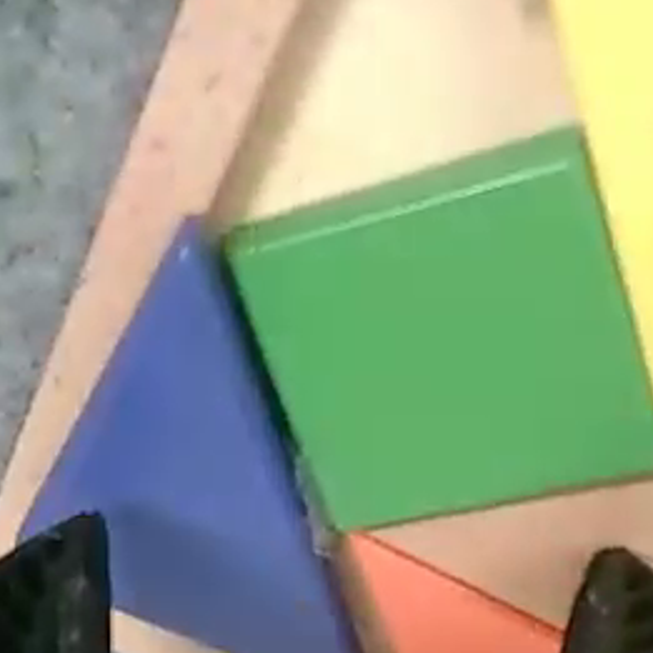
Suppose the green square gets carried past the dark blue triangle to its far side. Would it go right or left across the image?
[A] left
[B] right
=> A
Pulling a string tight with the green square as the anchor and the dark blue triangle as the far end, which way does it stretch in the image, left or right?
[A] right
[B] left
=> B
